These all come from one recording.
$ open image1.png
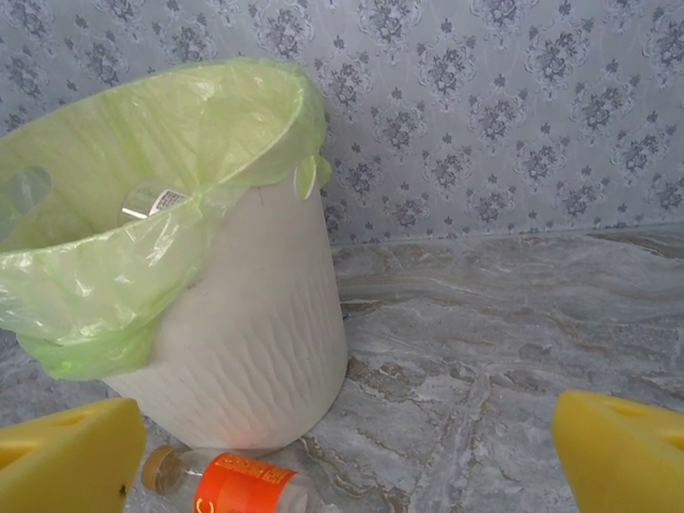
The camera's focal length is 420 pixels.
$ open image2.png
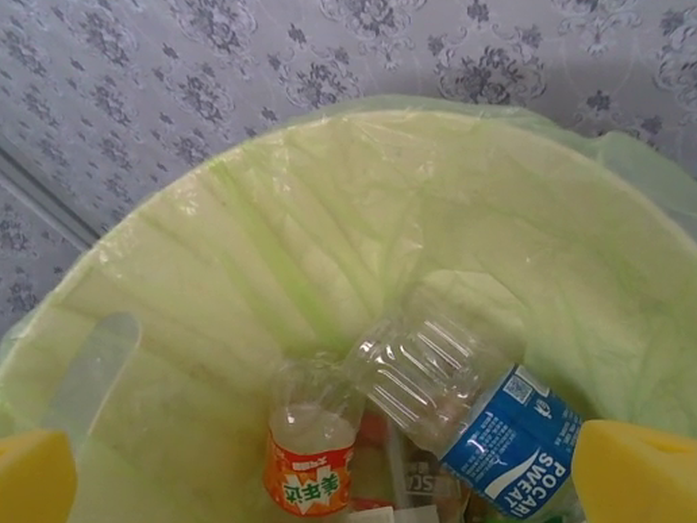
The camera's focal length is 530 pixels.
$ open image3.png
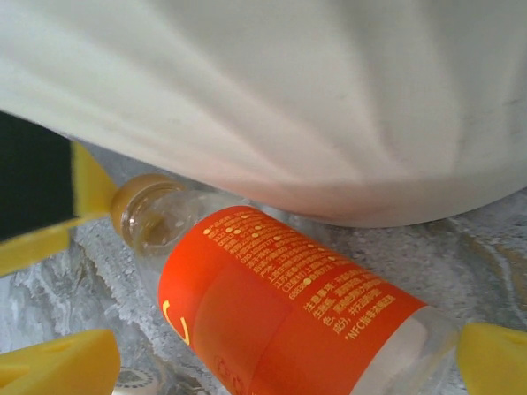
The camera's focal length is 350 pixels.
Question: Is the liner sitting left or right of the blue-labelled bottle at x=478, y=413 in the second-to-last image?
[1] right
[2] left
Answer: 2

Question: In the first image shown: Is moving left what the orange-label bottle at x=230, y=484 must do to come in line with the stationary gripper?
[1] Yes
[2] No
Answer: 2

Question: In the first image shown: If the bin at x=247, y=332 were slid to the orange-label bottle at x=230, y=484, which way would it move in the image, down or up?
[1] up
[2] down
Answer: 2

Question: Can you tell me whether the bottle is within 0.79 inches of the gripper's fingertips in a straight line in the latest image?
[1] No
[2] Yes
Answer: 2

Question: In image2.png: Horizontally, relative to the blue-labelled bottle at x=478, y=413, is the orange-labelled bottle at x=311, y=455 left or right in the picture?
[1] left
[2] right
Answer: 1

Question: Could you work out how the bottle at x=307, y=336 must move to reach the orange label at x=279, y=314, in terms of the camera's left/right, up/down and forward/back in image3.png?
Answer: 0.3 inches left; 0.2 inches up; 0.2 inches forward

